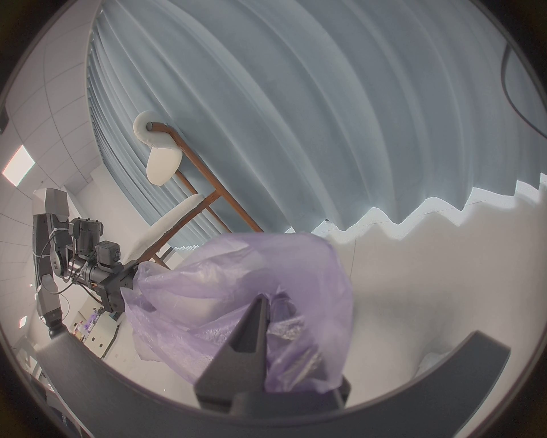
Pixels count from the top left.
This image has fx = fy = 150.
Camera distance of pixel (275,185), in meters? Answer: 0.515 m
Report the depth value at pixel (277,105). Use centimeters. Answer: 32.9 cm
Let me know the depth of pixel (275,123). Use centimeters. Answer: 36.5 cm
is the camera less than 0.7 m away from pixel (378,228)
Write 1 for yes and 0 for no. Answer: 1
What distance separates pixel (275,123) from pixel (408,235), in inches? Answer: 19.5 in
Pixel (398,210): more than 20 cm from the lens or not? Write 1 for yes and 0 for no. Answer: 1
